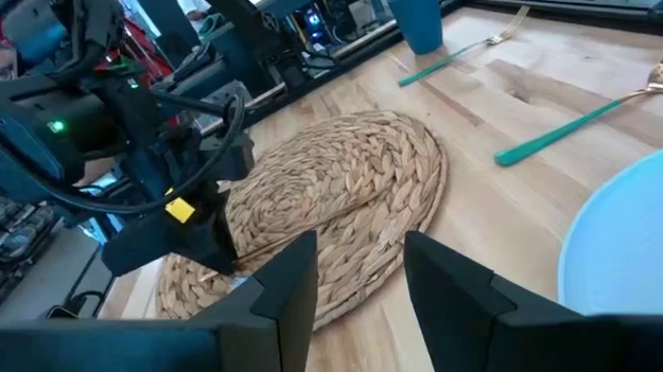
What's the distance from my viewpoint to the surface at (308, 136)? Report lengths in cm. A rough figure will do. Number only.
53
distance from camera to the surface at (302, 265)? Report lengths in cm. A rough figure will do. Number only.
8
What's the camera depth reading for the surface at (306, 290)? Report lengths in cm. A rough figure will do. Number only.
8
So is the surface at (195, 69) further from the camera than 200 centimeters, would you say?
No
Ranking the surface at (323, 353) and the surface at (394, 222) by distance from the camera, which comes out farther?
surface at (394, 222)
Please report the distance between the lens and the surface at (402, 134). Report lengths in cm. A rough figure will do. Number only.
41
